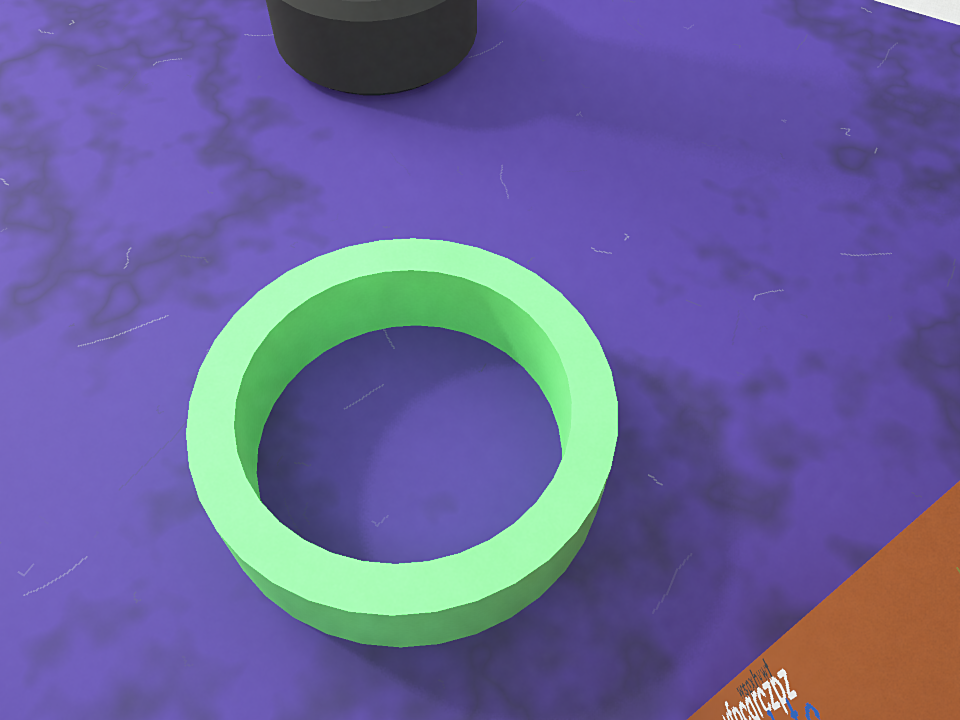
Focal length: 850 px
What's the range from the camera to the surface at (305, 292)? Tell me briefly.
Roughly 20.9 cm from the viewpoint.
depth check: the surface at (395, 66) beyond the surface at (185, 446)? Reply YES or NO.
YES.
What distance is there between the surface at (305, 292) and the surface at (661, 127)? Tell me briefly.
About 13.6 cm apart.
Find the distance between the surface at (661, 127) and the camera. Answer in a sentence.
It's about 27.7 cm away.
